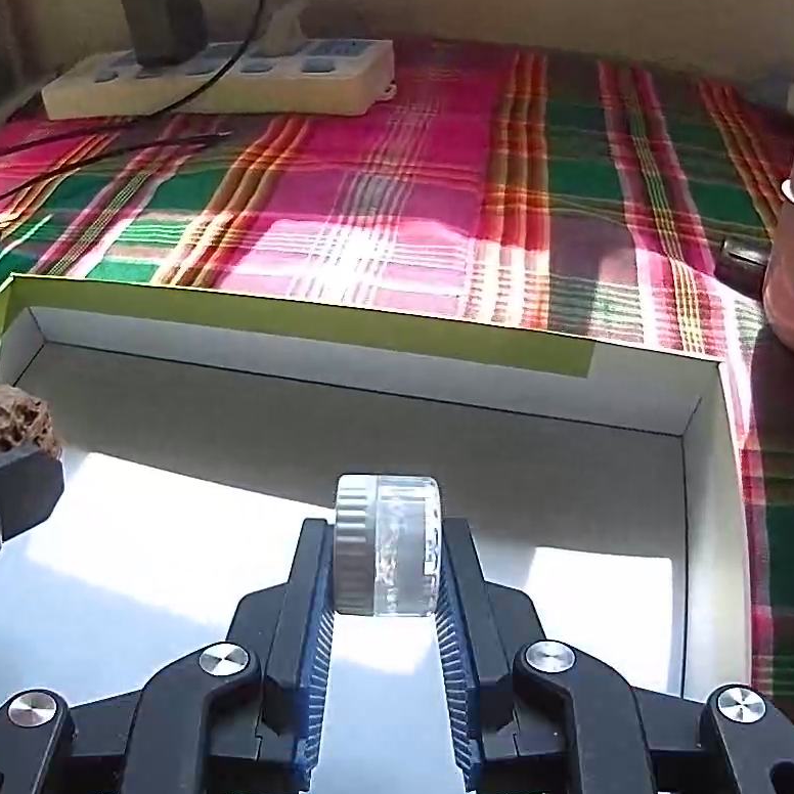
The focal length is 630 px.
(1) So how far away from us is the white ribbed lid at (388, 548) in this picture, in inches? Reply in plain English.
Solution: Looking through the camera, the white ribbed lid at (388, 548) is about 4.1 in away.
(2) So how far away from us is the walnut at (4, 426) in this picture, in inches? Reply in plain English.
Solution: Looking through the camera, the walnut at (4, 426) is about 5.0 in away.
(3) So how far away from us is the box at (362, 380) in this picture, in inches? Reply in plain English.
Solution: Looking through the camera, the box at (362, 380) is about 7.8 in away.
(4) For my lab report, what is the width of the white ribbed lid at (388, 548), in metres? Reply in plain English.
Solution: Width-wise, the white ribbed lid at (388, 548) comes in at 0.018 m.
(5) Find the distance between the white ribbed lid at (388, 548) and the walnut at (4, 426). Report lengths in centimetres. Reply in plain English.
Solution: From the white ribbed lid at (388, 548) to the walnut at (4, 426) it is 9.2 cm.
